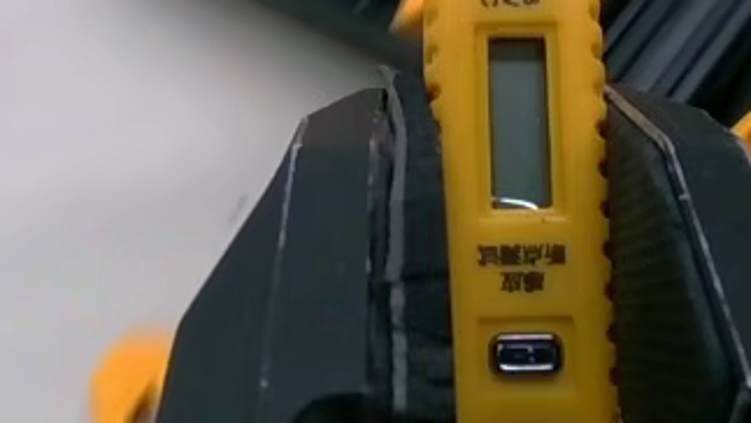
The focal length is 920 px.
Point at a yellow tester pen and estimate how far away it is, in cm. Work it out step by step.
Position in the image: (515, 75)
Edge pixels: (440, 124), (602, 114)
Span in pixels = √((602 − 440)² + (124 − 114)²) = 162 px
Real span ≈ 1.4 cm
Distance from the camera = focal length × real span ÷ span in pixels = 920 × 1.4 ÷ 162 = 8.0 cm
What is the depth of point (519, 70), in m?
0.080
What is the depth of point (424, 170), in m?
0.071
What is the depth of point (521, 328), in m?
0.074
